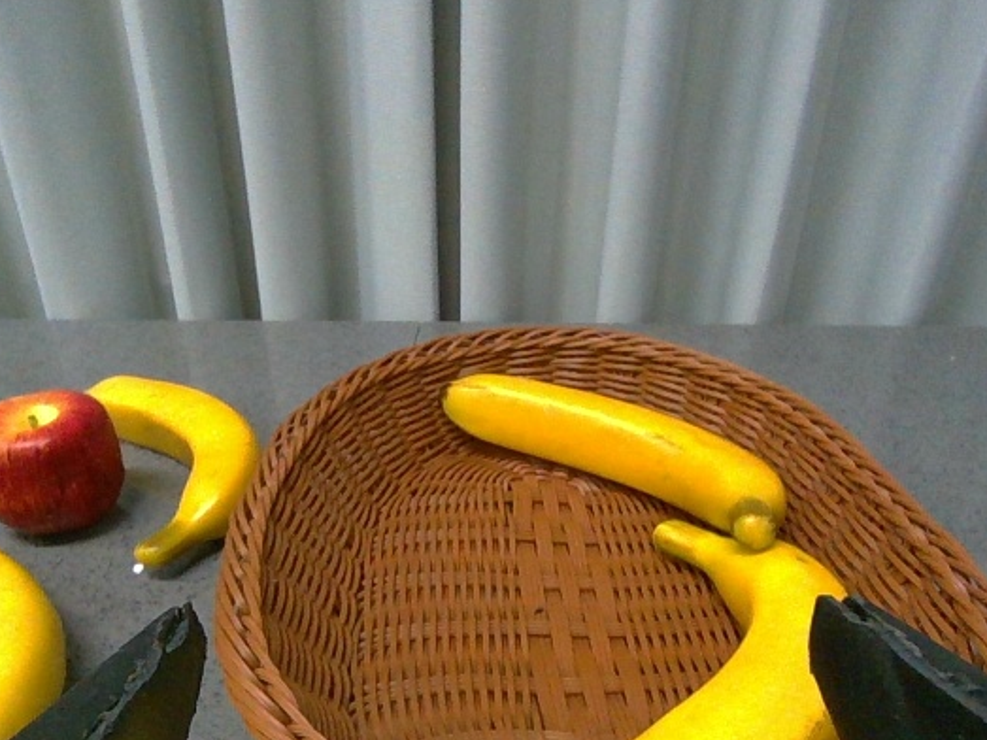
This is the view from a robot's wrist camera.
Tell me which way the apple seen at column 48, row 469 should move sideways to be centred in the frame. -> Right.
hey, in this photo is the slim banana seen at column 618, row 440 on the left or right side of the apple? -> Right.
Moving the apple horizontally to reach the wicker basket seen at column 453, row 616: right or left? -> Right.
Which way in the image, up or down, should the robot move the wicker basket seen at column 453, row 616 to put it at the apple? -> Up.
with the slim banana as reference, is the wicker basket seen at column 453, row 616 up or down in the image -> Down.
Does the slim banana span more than 68 millimetres in width? -> Nope.
